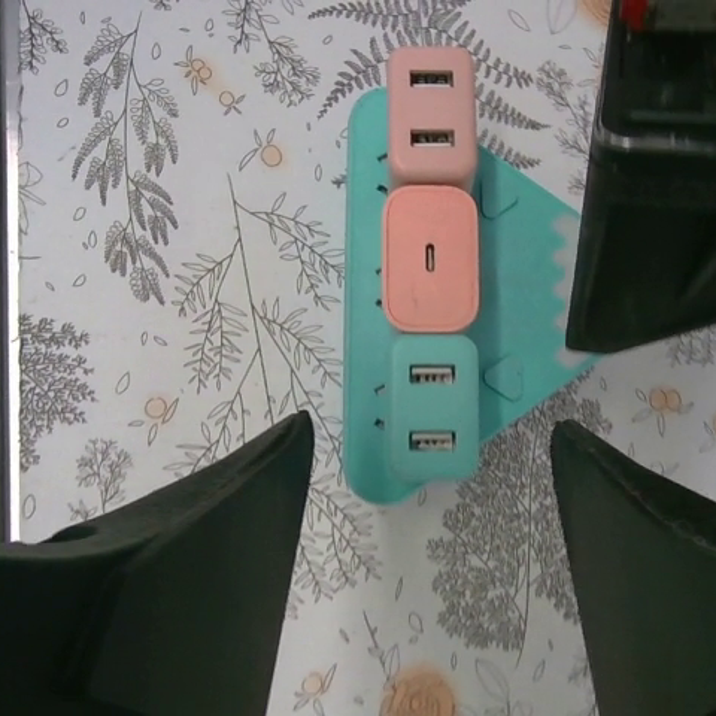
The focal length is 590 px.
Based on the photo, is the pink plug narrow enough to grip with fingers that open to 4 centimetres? yes
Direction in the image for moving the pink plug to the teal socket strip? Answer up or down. down
